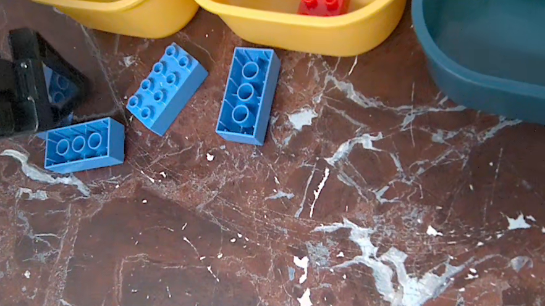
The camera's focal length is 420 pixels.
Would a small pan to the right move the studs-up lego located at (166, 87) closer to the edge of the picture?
Yes
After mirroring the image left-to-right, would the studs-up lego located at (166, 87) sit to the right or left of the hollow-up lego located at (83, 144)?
Left
